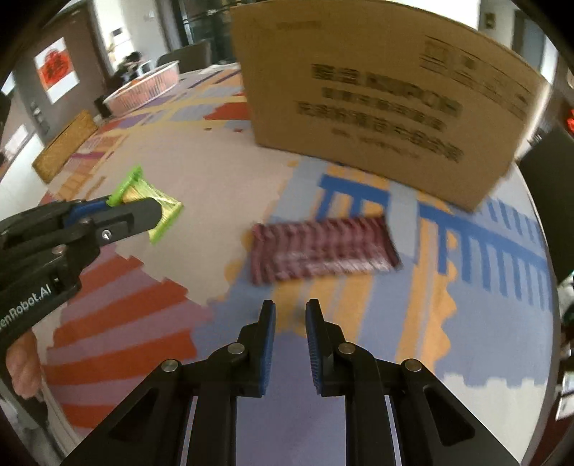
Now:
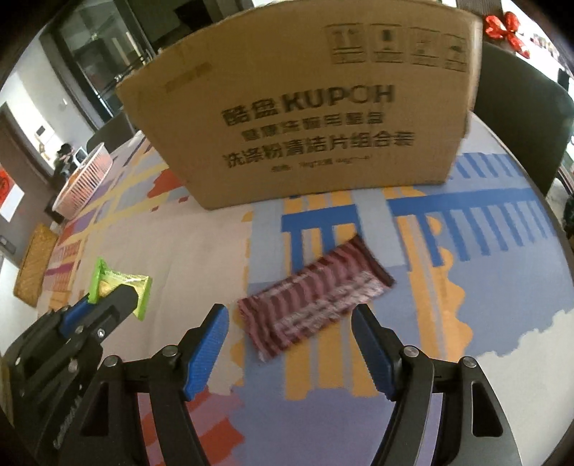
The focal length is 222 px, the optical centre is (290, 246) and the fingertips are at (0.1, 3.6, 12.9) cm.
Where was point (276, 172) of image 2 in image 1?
[334, 135]
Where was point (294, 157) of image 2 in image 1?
[355, 128]
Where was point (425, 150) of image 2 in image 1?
[467, 172]
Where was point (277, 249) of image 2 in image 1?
[308, 197]
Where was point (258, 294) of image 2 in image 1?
[275, 225]
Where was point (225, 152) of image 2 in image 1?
[300, 99]
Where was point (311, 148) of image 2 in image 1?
[373, 126]
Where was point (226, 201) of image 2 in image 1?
[280, 144]
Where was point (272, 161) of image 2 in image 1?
[335, 123]
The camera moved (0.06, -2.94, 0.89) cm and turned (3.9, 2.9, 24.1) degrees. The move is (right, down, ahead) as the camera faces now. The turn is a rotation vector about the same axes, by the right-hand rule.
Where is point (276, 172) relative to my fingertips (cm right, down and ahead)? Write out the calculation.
Match in image 1: (334, 135)
Lens distortion: too large to triangulate
Estimated depth ≈ 15.9 cm
Right of the camera ≈ -1.0 cm
Down from the camera ≈ -5.5 cm
Offset = (right, down, depth) - fingertips = (-1.0, -5.5, 15.9) - (0.1, 3.6, 12.9) = (-1.1, -9.1, 3.0) cm
Is that point where the fingertips would close? no
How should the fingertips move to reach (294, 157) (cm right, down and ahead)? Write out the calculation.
Match in image 1: (355, 128)
Lens distortion: too large to triangulate
Estimated depth ≈ 14.5 cm
Right of the camera ≈ 0.3 cm
Down from the camera ≈ -6.2 cm
Offset = (right, down, depth) - fingertips = (0.3, -6.2, 14.5) - (0.1, 3.6, 12.9) = (0.2, -9.8, 1.6) cm
Is that point where the fingertips would close? no
